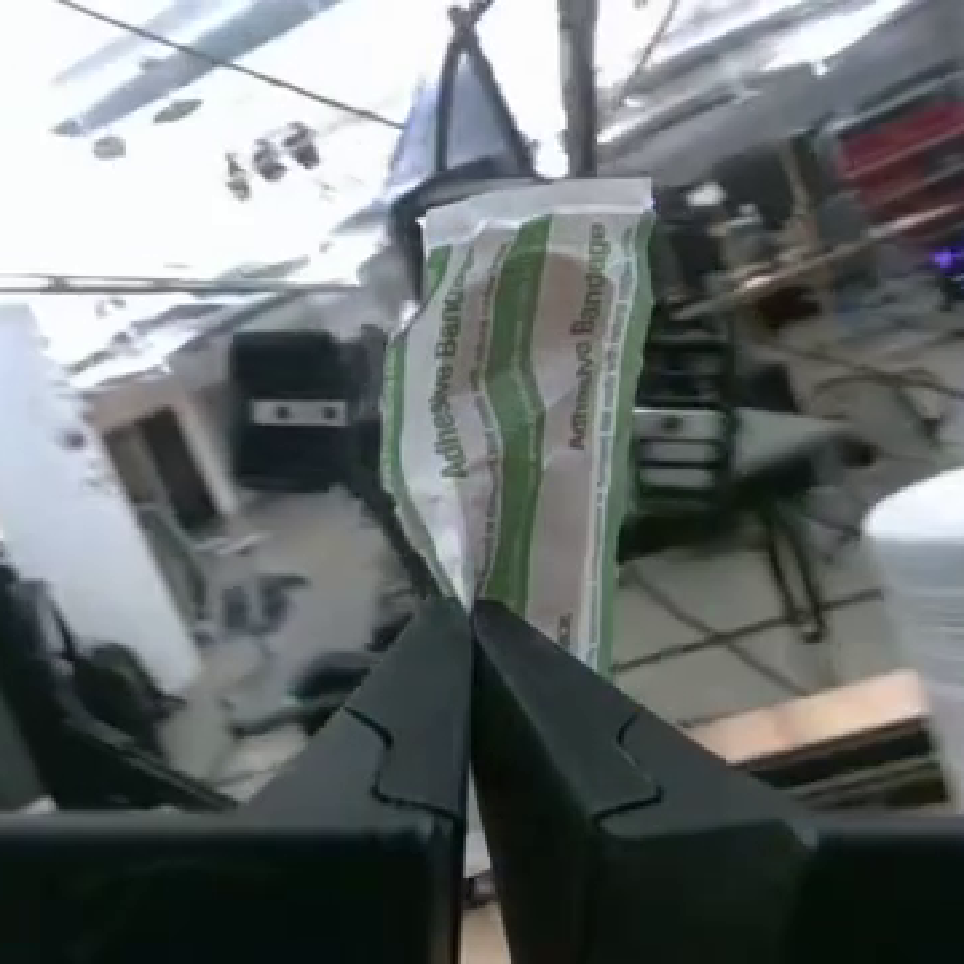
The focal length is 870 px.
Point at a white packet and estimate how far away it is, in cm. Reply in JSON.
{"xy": [510, 370], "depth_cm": 11.5}
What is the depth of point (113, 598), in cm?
350.8
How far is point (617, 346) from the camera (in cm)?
11.6
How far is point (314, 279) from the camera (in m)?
4.000
